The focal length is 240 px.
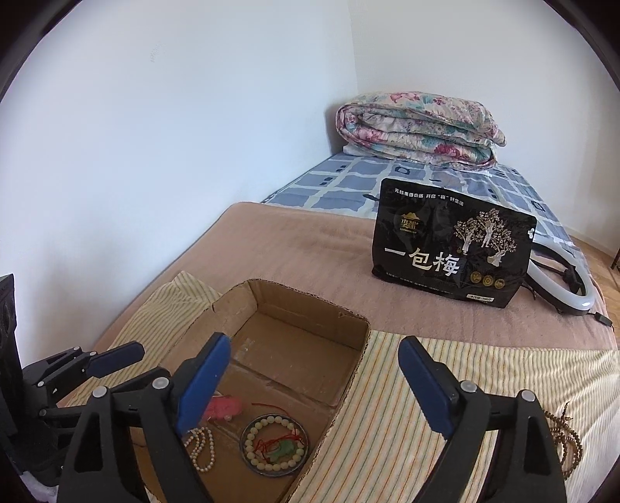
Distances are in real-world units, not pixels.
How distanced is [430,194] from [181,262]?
45.8 cm

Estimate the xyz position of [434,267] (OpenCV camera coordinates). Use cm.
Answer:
(17.2, -0.3, 30.3)

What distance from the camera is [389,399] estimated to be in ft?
0.711

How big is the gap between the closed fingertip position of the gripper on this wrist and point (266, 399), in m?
0.150

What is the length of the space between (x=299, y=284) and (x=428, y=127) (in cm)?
88.4

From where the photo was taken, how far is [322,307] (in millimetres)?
255

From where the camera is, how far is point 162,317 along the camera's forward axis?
1.066 ft

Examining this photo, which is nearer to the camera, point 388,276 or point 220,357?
point 220,357

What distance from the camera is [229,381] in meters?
0.243

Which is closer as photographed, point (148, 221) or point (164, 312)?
point (164, 312)

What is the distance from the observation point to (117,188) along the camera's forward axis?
29.7 centimetres

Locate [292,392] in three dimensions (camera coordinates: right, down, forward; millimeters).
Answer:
(-20, 132, 230)

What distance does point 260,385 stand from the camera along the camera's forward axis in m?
0.239

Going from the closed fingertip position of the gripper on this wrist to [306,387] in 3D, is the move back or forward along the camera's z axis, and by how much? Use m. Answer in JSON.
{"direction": "forward", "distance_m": 0.104}

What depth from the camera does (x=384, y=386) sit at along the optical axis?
0.229 meters

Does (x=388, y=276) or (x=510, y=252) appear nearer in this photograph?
(x=510, y=252)

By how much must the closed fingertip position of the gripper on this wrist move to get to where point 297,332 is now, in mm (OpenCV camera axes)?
(-19, 43, 161)

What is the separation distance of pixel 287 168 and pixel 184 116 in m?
0.438

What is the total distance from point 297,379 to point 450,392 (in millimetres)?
204

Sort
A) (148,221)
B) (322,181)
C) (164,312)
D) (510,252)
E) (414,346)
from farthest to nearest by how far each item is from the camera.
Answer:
(322,181) → (148,221) → (164,312) → (510,252) → (414,346)

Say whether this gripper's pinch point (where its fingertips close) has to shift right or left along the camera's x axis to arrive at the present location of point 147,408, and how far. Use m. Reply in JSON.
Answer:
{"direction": "left", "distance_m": 0.056}

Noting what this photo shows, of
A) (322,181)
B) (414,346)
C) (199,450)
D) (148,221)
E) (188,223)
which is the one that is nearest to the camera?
(414,346)

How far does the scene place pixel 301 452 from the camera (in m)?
0.178

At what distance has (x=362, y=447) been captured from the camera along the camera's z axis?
0.179 m

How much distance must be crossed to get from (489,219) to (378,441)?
11.53 inches

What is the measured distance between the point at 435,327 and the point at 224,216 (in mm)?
504

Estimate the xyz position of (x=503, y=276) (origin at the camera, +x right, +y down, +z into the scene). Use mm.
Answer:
(266, 10, 251)
